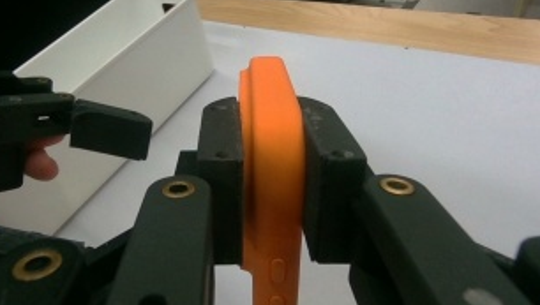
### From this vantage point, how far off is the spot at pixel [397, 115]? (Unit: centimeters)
approx. 32.8 centimeters

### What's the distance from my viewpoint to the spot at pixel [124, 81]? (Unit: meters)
approx. 0.316 meters

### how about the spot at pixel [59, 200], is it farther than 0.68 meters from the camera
nope

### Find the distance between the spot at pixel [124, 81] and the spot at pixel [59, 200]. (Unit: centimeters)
approx. 11.2 centimeters

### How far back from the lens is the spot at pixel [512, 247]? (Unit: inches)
approx. 9.4 inches

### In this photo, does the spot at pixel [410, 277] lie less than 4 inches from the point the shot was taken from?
yep

